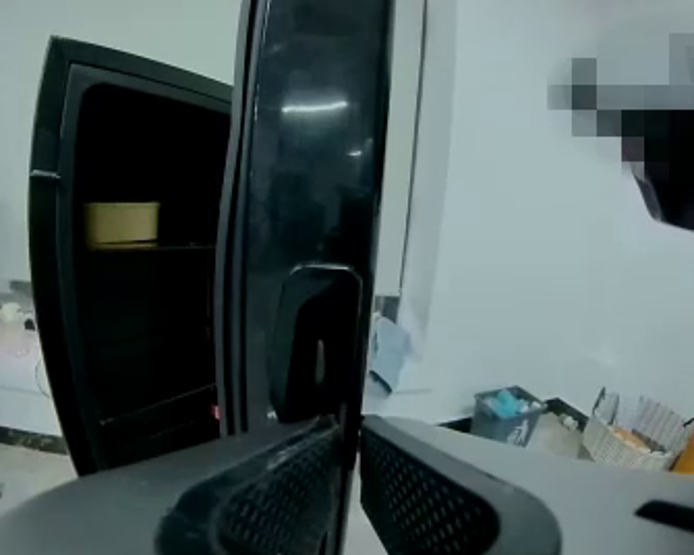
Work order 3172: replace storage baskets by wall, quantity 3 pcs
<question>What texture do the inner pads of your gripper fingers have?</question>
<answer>They are covered in a grid of small dimples or holes.</answer>
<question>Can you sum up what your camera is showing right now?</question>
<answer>My gripper is up against the edge of an open, glossy black door or panel, with a dark compartment to the left and some bins and baskets by a pale wall to the right.</answer>
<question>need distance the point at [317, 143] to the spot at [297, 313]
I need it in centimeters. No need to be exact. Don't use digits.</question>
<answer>Five centimetres.</answer>
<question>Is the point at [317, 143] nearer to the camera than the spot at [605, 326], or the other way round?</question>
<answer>The point at [317, 143].</answer>
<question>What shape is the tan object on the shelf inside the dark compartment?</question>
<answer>Rectangular, like a box</answer>
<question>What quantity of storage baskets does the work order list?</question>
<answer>3 pcs</answer>
